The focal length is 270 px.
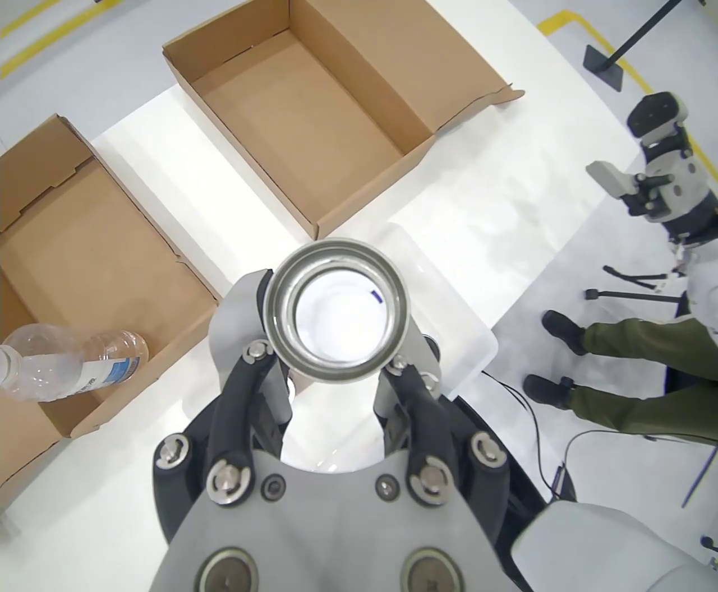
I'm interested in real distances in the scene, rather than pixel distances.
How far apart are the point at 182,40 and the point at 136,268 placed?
0.310m

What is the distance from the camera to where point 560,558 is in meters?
0.346

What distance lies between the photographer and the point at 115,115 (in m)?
1.179

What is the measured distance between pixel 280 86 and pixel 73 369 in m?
0.455

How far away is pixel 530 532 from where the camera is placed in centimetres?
41.5

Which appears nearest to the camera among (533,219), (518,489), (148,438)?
(148,438)

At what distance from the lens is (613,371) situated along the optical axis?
1.225 metres

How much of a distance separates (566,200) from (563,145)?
0.364 feet

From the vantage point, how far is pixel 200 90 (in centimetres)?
38.3

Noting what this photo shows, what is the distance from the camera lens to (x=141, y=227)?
353 mm

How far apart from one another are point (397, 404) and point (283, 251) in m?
0.324

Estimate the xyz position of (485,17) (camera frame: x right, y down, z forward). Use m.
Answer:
(0.288, -0.558, 0.482)

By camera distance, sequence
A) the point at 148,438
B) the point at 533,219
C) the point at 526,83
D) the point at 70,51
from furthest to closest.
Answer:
the point at 70,51, the point at 526,83, the point at 533,219, the point at 148,438

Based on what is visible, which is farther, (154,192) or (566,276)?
(566,276)

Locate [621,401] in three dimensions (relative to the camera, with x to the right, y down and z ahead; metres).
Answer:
(0.998, 0.362, 0.875)

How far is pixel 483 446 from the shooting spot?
0.074 m

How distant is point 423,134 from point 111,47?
1.888 m

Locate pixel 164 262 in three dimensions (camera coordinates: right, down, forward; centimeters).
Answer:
(-23.6, -5.0, 35.3)

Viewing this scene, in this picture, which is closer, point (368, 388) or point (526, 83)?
point (368, 388)

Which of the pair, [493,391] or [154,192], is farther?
[493,391]

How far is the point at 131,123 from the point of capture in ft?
1.209

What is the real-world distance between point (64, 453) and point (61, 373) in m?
0.208

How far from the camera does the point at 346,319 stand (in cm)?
9.5
